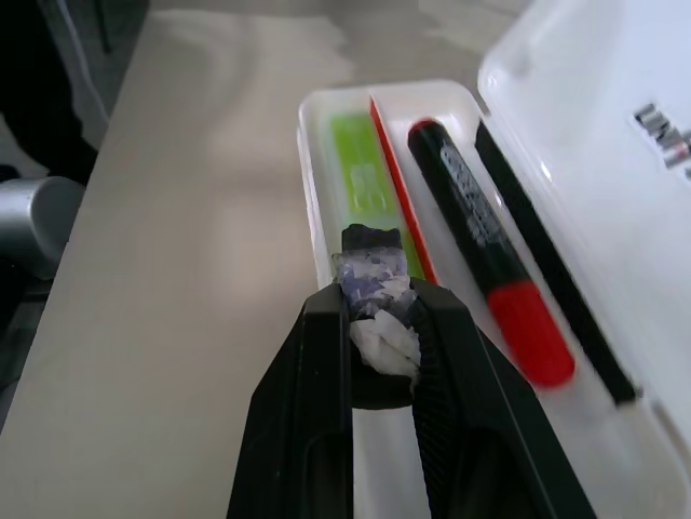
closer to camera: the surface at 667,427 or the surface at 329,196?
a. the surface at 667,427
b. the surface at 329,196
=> a. the surface at 667,427
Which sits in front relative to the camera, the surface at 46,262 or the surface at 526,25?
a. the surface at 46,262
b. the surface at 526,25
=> b. the surface at 526,25
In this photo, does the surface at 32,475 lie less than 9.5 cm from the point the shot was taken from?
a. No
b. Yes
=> a. No
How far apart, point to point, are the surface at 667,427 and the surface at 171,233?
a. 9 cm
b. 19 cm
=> b. 19 cm
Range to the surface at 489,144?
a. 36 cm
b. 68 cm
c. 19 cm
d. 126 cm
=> c. 19 cm
